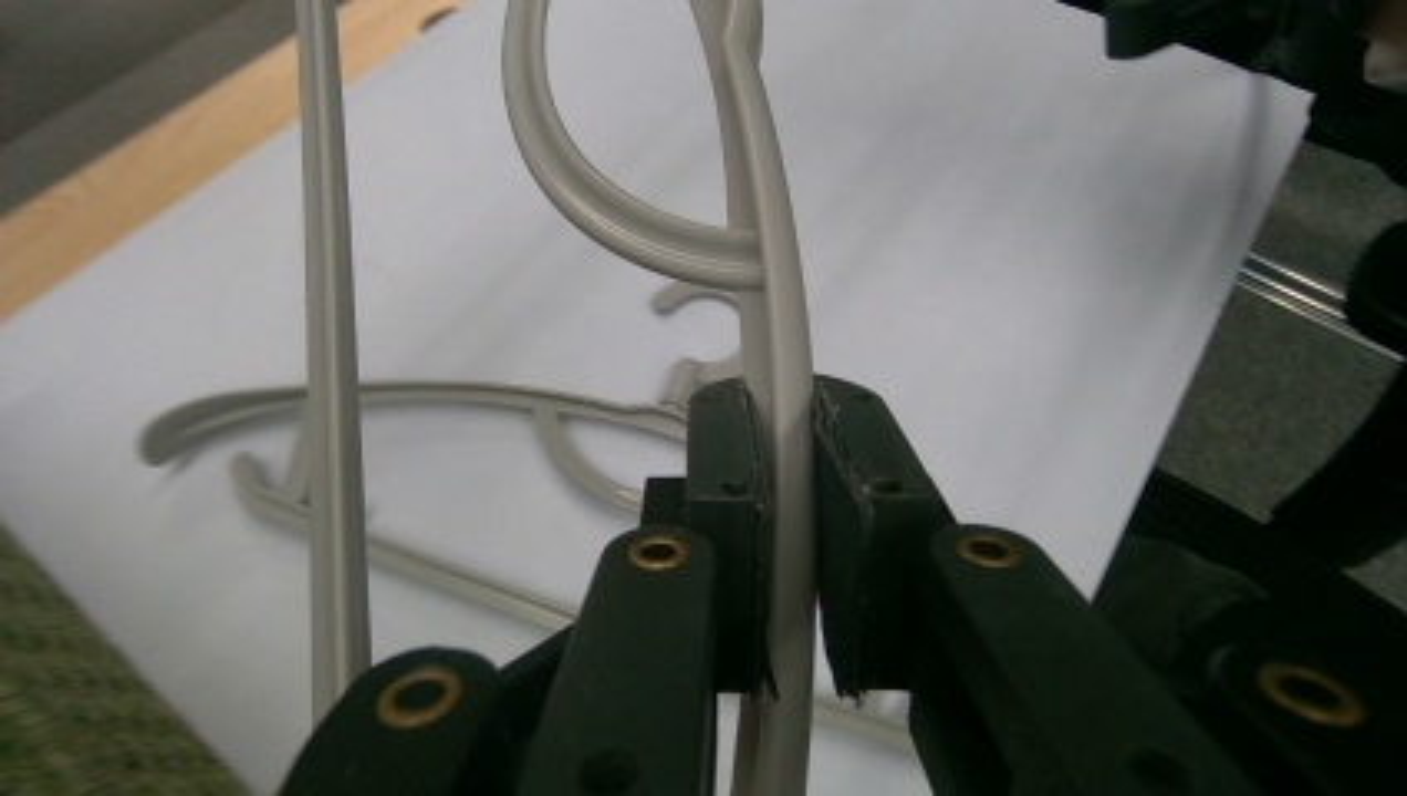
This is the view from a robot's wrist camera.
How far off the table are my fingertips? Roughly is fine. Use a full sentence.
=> To bring its tips level with the table, the hand must descend 8 inches.
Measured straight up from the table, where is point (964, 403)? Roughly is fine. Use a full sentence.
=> Relative to the table, the height of point (964, 403) is 0 inches.
